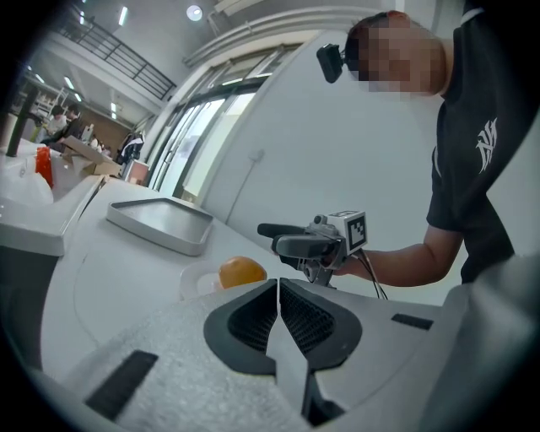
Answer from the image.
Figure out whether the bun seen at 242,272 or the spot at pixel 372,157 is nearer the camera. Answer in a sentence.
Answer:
Of the spot at pixel 372,157 and the bun seen at 242,272, the lower depth value goes to the bun seen at 242,272.
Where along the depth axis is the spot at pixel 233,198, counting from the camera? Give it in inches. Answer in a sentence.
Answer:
In camera coordinates, the spot at pixel 233,198 has a depth of 34 inches.
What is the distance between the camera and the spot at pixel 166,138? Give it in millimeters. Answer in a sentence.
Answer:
The distance between the lens and the spot at pixel 166,138 is 2119 millimeters.
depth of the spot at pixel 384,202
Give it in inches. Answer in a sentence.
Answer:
The spot at pixel 384,202 sits 22 inches from the camera.
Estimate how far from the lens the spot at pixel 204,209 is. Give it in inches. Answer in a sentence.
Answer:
The spot at pixel 204,209 has a depth from the camera of 36 inches.
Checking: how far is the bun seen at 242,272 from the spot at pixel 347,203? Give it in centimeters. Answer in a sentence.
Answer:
The real-world distance between the bun seen at 242,272 and the spot at pixel 347,203 is approximately 63 centimeters.
